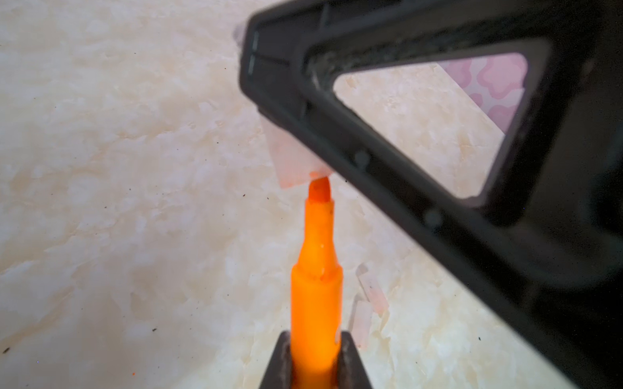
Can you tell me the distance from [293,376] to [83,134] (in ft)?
0.956

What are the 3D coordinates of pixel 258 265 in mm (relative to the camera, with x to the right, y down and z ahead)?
(-48, 61, 247)

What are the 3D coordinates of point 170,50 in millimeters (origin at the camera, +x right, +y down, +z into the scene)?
(-173, -166, 330)

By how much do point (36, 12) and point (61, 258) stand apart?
0.902 ft

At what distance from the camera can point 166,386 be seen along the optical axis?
0.189 metres

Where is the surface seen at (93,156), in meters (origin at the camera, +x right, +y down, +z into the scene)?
(-0.198, -0.032, 0.245)

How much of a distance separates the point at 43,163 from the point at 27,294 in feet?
0.341

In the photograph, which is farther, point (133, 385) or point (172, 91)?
point (172, 91)

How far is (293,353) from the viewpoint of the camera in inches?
2.89

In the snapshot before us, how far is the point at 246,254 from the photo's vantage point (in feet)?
0.811

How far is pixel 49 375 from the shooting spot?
174mm

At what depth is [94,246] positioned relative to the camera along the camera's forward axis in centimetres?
21.3

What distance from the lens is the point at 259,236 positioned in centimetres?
25.9

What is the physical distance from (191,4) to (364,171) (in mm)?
452

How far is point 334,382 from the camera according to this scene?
7.1 cm

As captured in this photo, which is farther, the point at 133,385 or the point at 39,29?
the point at 39,29

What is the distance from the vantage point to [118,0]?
34.0 cm

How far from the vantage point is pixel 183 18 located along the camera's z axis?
0.362 m

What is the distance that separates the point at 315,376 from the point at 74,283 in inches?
8.63

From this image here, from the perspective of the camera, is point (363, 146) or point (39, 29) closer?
point (363, 146)

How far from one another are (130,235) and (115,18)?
267 mm

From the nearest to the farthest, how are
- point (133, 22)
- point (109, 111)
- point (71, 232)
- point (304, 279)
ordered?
point (304, 279) < point (71, 232) < point (109, 111) < point (133, 22)

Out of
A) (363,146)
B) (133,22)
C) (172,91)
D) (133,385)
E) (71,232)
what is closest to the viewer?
(363,146)
